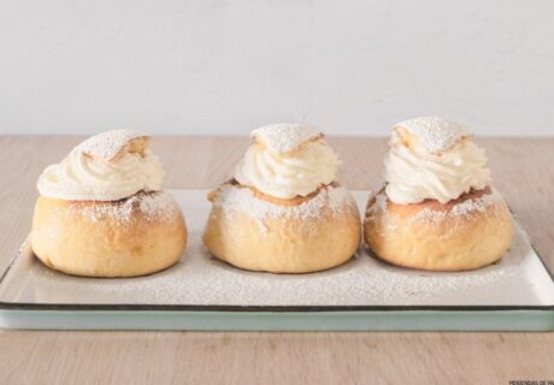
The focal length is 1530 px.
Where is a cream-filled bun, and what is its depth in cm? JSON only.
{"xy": [284, 206], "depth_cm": 82.0}
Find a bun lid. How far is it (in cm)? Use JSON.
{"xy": [429, 134], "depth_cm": 83.6}
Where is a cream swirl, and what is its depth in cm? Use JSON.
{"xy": [101, 176], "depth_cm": 81.4}
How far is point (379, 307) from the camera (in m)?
0.763
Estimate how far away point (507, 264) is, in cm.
83.6
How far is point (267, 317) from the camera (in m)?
0.765
